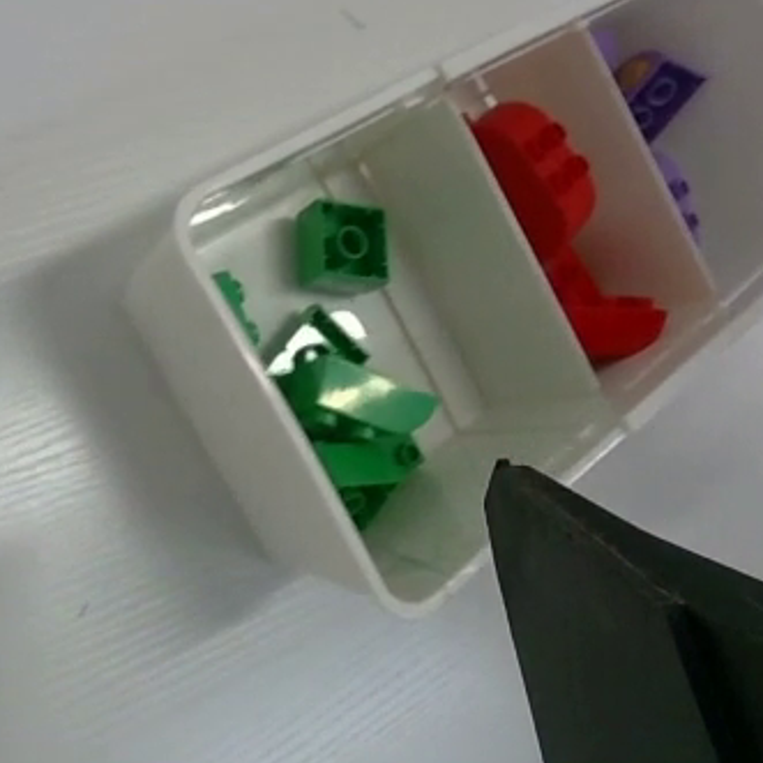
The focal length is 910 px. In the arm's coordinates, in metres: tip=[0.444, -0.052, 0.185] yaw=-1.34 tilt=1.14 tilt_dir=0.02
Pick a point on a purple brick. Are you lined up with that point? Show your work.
Purple brick: at (655, 84)
Going straight down, the gripper lands at: (30, 536)
Error right in the picture ≈ 0.270 m
Error up in the picture ≈ 0.208 m
Picture right, in the arm's axes = (cos(yaw), sin(yaw)) = (cos(-1.34), sin(-1.34)) = (0.229, -0.973)
Picture up, in the arm's axes = (-sin(yaw), cos(yaw)) = (0.973, 0.229)
Move = error right · picture right + error up · picture up = 0.270 · (0.229, -0.973) + 0.208 · (0.973, 0.229) = (0.264, -0.215) m
Target = tip + move = (0.444, -0.052) + (0.264, -0.215) = (0.708, -0.267) m
Distance to move = √(0.264² + (-0.215)²) = 0.340 m
Lined up (within 0.02 m)? 0.340 ≥ 0.02, so no
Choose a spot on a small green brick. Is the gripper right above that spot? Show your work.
Small green brick: at (337, 236)
Going straight down, the gripper lands at: (30, 536)
Error right in the picture ≈ 0.109 m
Error up in the picture ≈ 0.116 m
Picture right, in the arm's axes = (cos(yaw), sin(yaw)) = (cos(-1.34), sin(-1.34)) = (0.229, -0.973)
Picture up, in the arm's axes = (-sin(yaw), cos(yaw)) = (0.973, 0.229)
Move = error right · picture right + error up · picture up = 0.109 · (0.229, -0.973) + 0.116 · (0.973, 0.229) = (0.138, -0.079) m
Target = tip + move = (0.444, -0.052) + (0.138, -0.079) = (0.582, -0.131) m
Distance to move = √(0.138² + (-0.079)²) = 0.159 m
Lined up (within 0.02 m)? 0.159 ≥ 0.02, so no
